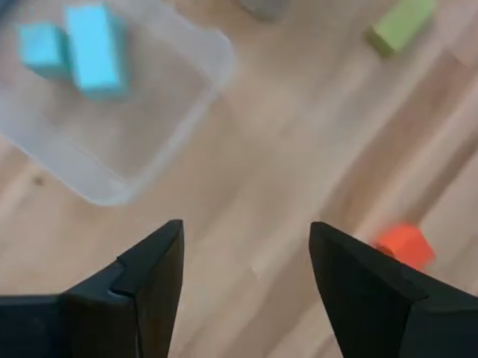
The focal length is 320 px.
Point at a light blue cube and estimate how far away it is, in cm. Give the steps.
Location: (44, 55)
Opposite edges: (44, 23), (44, 77)
Size in pixels = 77 - 23 = 54 px
Physical size ≈ 4.1 cm
Distance from the camera = focal length × physical size / size in pixels = 320 × 4.1 / 54 = 24.3 cm
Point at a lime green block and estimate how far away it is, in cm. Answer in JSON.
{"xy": [398, 26], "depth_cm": 28.1}
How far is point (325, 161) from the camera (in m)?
0.290
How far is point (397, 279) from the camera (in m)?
0.067
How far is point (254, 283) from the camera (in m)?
0.285
